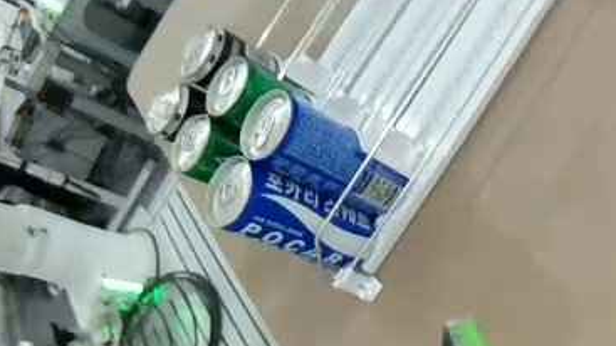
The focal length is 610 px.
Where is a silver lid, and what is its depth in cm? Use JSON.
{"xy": [232, 183], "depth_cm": 42.5}
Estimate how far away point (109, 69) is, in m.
2.845
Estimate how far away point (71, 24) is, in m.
2.285
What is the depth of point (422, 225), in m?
0.474
